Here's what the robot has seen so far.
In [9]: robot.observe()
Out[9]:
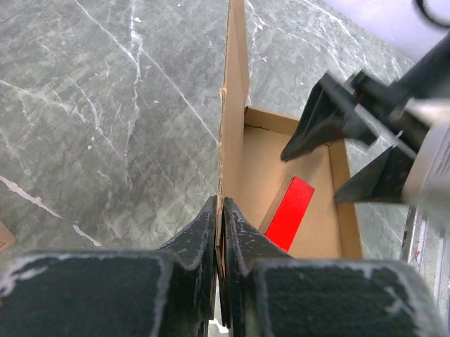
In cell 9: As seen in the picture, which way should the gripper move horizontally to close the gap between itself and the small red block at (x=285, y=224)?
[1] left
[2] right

[2]

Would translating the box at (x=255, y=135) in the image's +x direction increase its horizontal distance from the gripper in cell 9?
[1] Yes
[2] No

[1]

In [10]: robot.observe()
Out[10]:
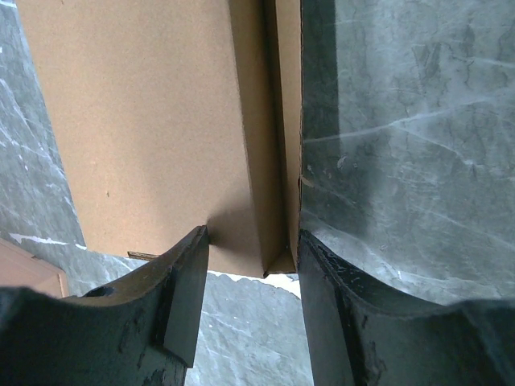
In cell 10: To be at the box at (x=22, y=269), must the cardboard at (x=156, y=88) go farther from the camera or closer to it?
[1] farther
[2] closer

[1]

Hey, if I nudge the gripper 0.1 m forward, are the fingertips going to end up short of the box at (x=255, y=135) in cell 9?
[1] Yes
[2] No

[1]

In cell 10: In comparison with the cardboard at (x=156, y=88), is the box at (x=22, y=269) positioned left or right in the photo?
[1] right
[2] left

[2]

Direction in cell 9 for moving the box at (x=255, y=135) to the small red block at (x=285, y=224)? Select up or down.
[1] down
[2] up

[1]

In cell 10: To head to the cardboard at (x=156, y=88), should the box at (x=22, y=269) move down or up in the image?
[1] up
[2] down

[1]

